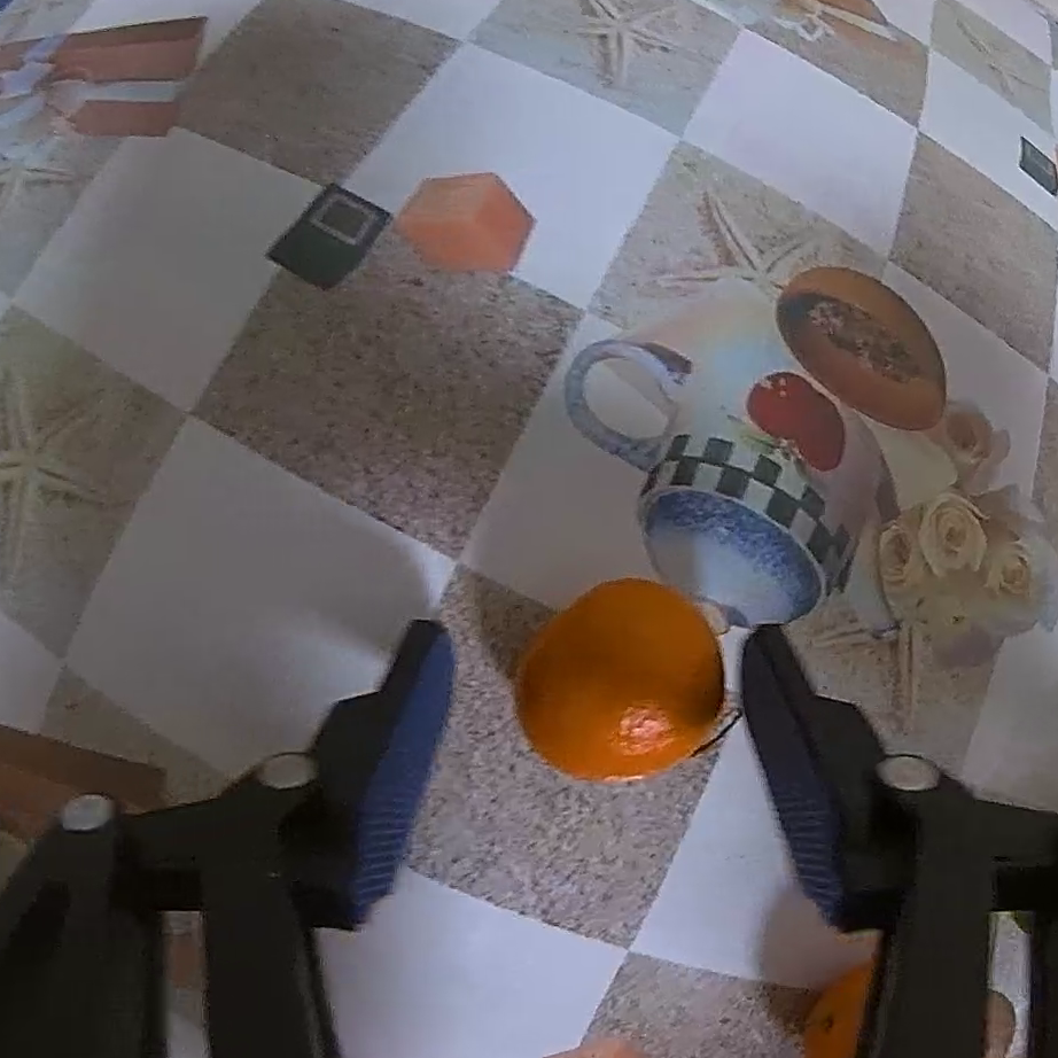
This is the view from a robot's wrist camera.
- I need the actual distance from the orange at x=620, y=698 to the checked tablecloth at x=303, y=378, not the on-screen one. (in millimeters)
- 93mm
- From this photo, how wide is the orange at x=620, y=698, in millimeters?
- 36mm
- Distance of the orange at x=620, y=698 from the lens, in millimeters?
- 105mm
